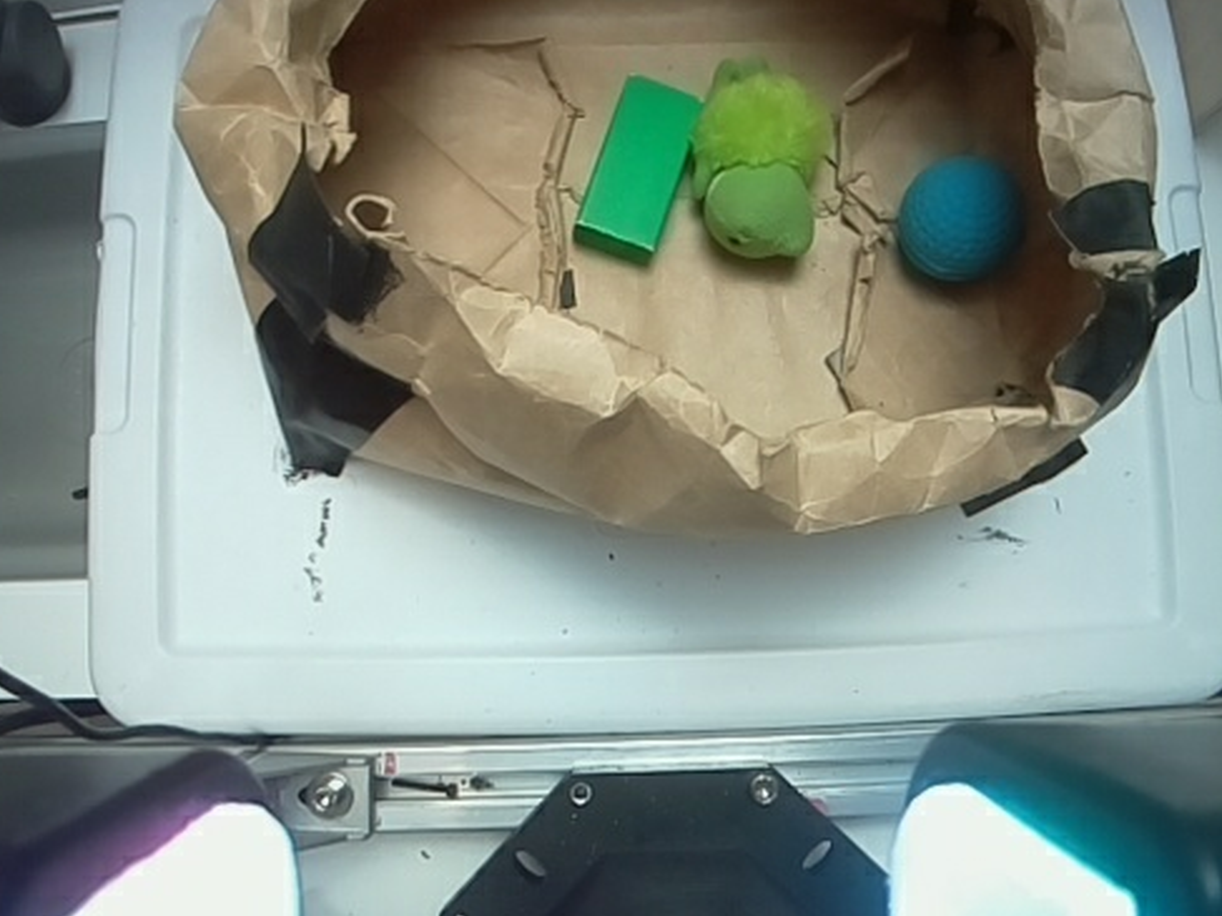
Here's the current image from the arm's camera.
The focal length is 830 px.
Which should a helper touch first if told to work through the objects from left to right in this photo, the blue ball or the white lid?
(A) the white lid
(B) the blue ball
A
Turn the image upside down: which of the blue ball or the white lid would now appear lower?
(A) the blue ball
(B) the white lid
A
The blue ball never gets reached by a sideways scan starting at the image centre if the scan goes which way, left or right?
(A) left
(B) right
A
